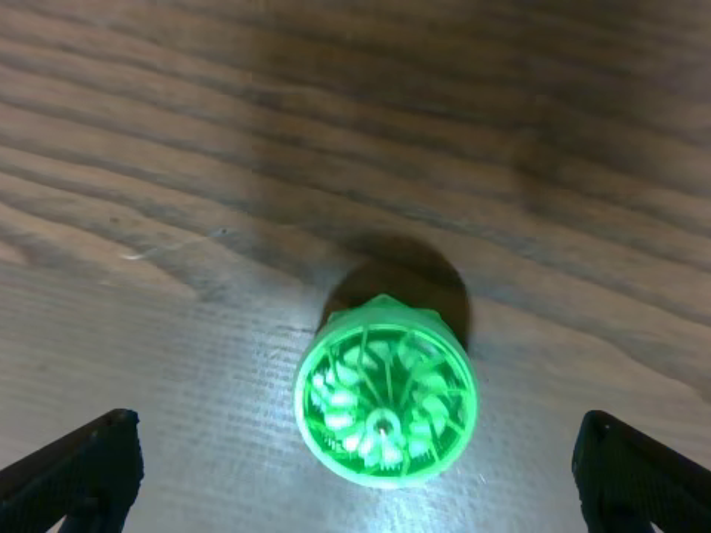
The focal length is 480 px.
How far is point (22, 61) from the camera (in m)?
0.146
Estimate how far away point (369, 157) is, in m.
0.143
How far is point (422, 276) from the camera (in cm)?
14.8
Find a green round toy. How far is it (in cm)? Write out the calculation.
Location: (387, 384)
Edge pixels: (349, 312), (420, 481)
Size in the image = sqrt((420 - 349)**2 + (481 - 312)**2) = 183 px
Actual size ~ 5.2 cm
Distance = focal length * actual size / size in the image = 480 * 5.2 / 183 = 13.6 cm
